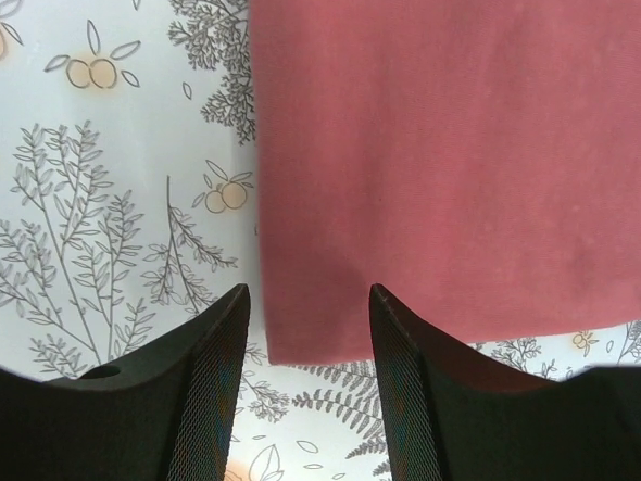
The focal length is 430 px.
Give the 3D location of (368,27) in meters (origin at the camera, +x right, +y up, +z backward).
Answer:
(0.016, 0.071, -0.142)

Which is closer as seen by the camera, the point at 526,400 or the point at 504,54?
the point at 526,400

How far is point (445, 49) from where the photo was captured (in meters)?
0.15

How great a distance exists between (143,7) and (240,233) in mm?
85

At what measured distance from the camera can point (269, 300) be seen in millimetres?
173

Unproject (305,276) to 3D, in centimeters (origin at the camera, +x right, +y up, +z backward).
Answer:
(-0.6, -1.4, -17.0)

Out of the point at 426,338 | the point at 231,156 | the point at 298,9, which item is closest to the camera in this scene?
the point at 426,338

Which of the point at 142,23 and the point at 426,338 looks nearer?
the point at 426,338

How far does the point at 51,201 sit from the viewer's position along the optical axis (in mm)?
155

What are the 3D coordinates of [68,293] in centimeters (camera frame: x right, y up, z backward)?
(-10.0, -2.1, -16.7)

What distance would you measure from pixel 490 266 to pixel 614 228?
5.6 cm

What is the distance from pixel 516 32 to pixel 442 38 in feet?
0.09

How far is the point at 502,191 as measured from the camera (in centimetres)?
17.0

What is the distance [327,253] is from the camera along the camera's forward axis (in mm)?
168

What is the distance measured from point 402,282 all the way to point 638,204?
104mm

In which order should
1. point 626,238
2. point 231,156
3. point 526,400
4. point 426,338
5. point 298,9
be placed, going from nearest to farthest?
point 526,400 → point 426,338 → point 298,9 → point 231,156 → point 626,238

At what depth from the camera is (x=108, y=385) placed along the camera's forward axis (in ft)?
0.21

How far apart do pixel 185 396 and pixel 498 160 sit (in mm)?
142

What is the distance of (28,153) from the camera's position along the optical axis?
149 mm

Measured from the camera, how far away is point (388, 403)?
0.363 feet

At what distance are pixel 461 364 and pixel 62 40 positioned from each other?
0.15m

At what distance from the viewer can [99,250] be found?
163 millimetres

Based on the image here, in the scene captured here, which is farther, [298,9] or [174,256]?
[174,256]
